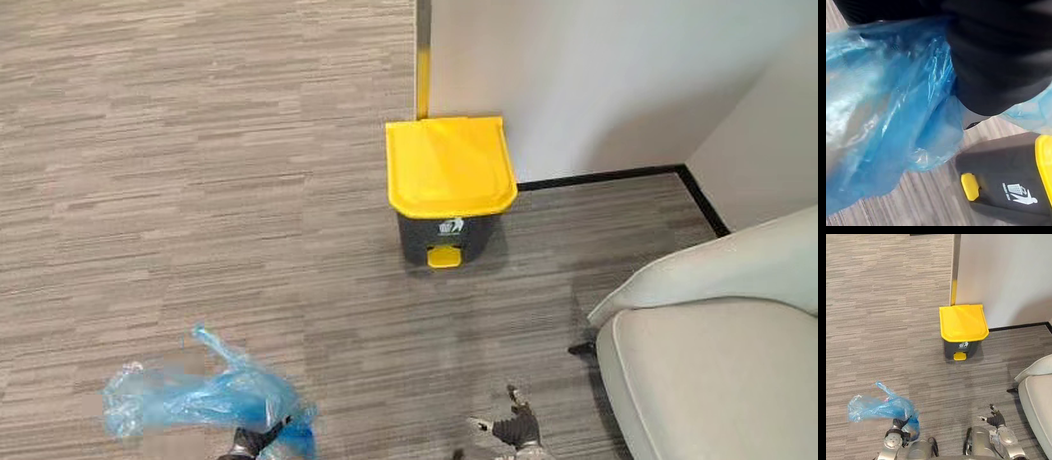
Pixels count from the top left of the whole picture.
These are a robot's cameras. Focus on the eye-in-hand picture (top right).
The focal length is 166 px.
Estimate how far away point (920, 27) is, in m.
0.074
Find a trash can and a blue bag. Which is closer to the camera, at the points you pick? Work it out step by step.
Trash can: at (1029, 182), depth ≈ 48.0 cm
Blue bag: at (842, 116), depth ≈ 7.7 cm
Comparison: 7.7 < 48.0
Answer: blue bag
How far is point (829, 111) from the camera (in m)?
0.075
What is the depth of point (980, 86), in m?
0.072
